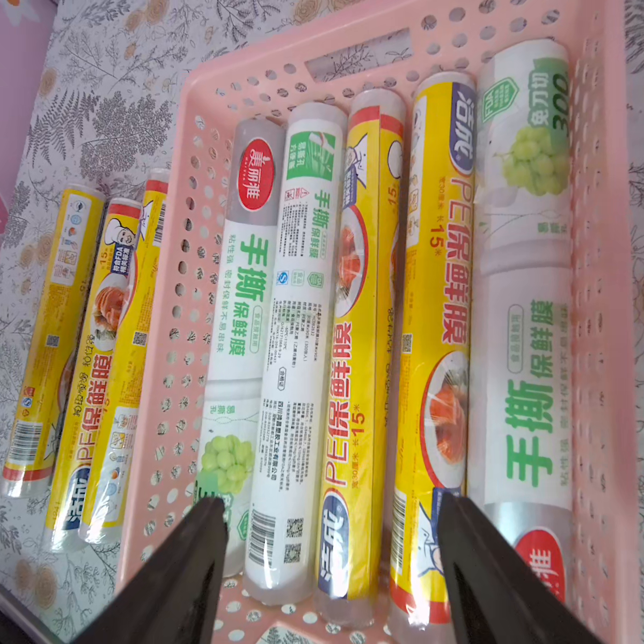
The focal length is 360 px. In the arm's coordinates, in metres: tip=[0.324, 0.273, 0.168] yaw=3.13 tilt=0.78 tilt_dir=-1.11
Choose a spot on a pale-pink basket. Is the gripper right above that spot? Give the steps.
Pale-pink basket: pixel (225, 86)
Spot straight below the gripper: (415, 460)
Error right in the picture ≈ -0.115 m
Error up in the picture ≈ 0.232 m
Picture right, in the arm's axes = (cos(yaw), sin(yaw)) = (cos(3.13), sin(3.13)) = (-1.000, 0.012)
Picture up, in the arm's axes = (-sin(yaw), cos(yaw)) = (-0.012, -1.000)
Move = error right × picture right + error up × picture up = -0.115 × (-1.000, 0.012) + 0.232 × (-0.012, -1.000) = (0.112, -0.233) m
New position = tip + move = (0.324, 0.273) + (0.112, -0.233) = (0.436, 0.040) m
Distance to move = √(0.112² + (-0.233)²) = 0.259 m
Lined up (within 0.02 m)? 0.259 ≥ 0.02, so no
